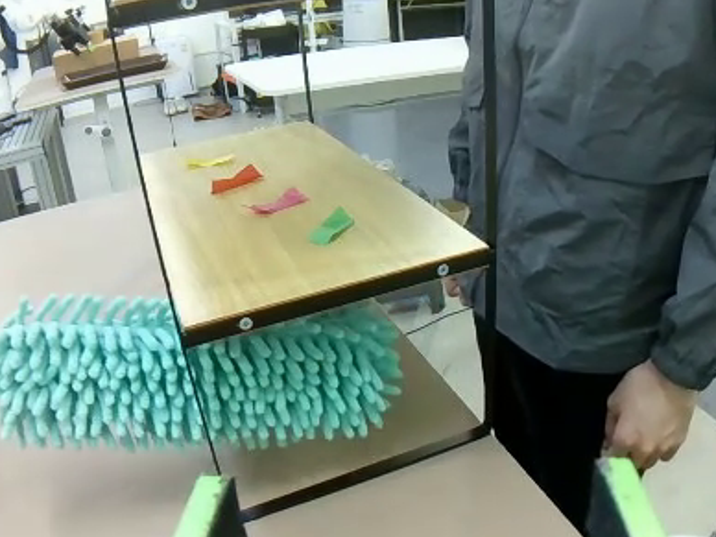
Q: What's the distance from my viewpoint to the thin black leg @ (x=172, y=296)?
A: About 41.2 cm from the camera.
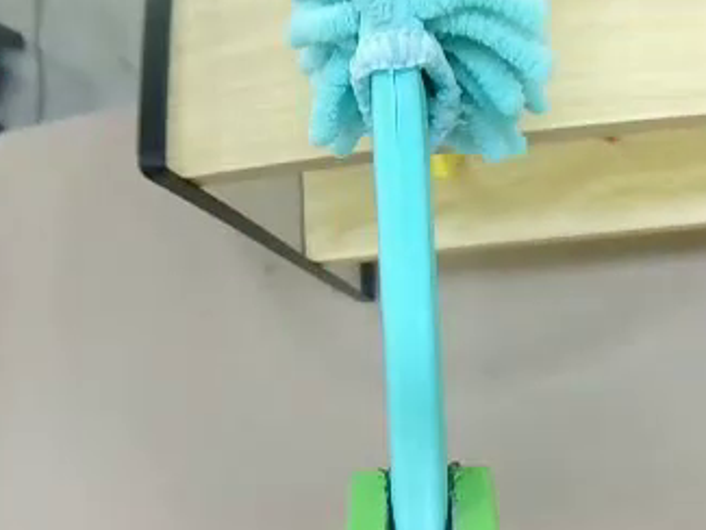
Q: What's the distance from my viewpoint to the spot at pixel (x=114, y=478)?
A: About 65.4 cm from the camera.
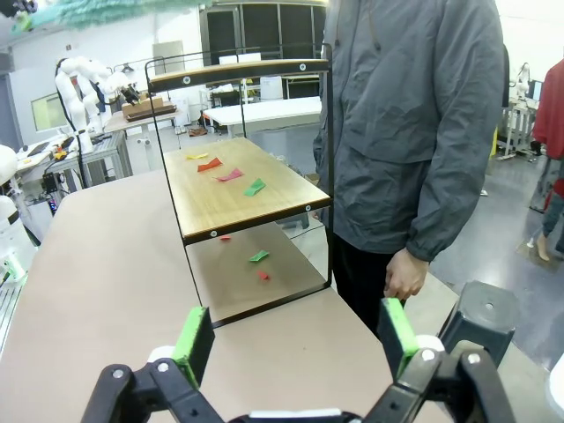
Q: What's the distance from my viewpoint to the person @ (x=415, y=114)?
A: About 45.4 cm from the camera.
